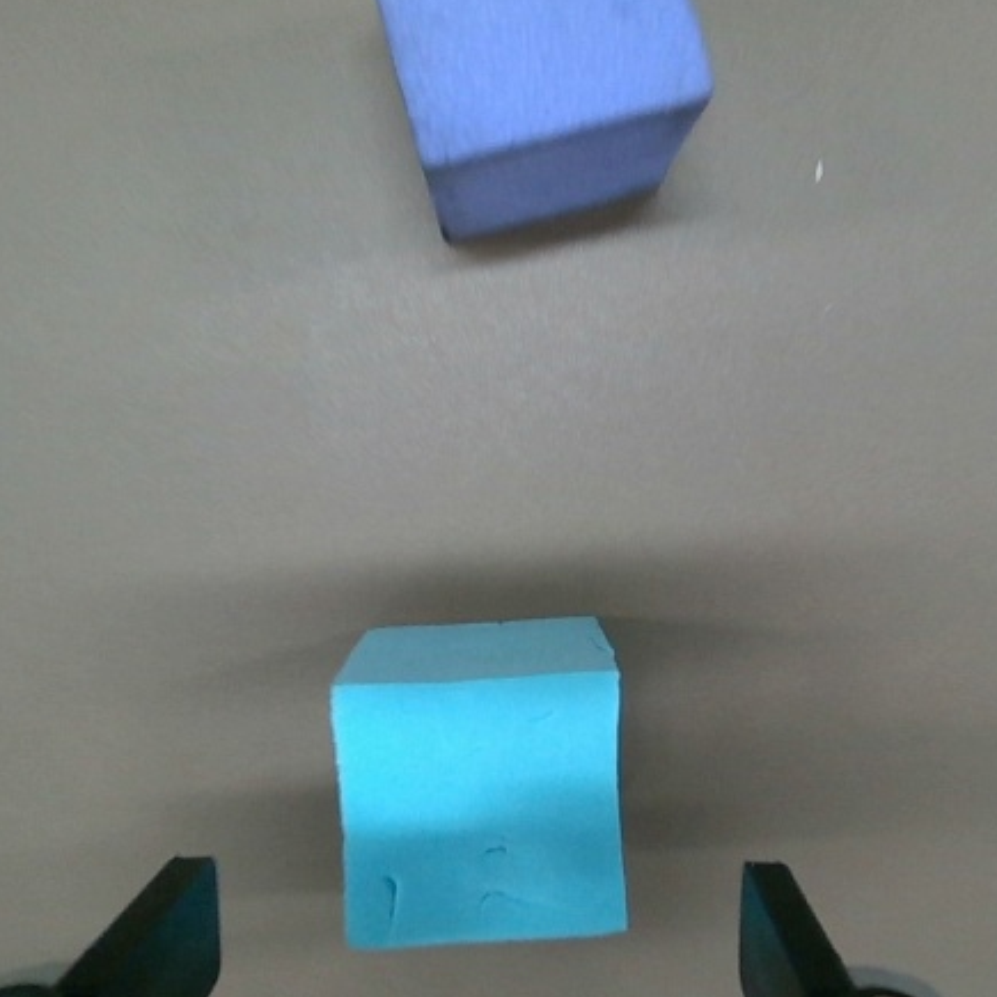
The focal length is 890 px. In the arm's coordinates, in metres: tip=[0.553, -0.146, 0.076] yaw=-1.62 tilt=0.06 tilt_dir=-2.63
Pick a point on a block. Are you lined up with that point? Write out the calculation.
Block: pixel (482, 778)
Spot straight below the gripper: (486, 827)
Error right in the picture ≈ -0.001 m
Error up in the picture ≈ 0.011 m
Picture right, in the arm's axes = (cos(yaw), sin(yaw)) = (cos(-1.62), sin(-1.62)) = (-0.049, -0.999)
Picture up, in the arm's axes = (-sin(yaw), cos(yaw)) = (0.999, -0.049)
Move = error right × picture right + error up × picture up = -0.001 × (-0.049, -0.999) + 0.011 × (0.999, -0.049) = (0.011, 0.000) m
Target = tip + move = (0.553, -0.146) + (0.011, 0.000) = (0.564, -0.146) m
Length of the move = √(0.011² + 0.000²) = 0.011 m
Lined up (within 0.02 m)? 0.011 < 0.02, so yes
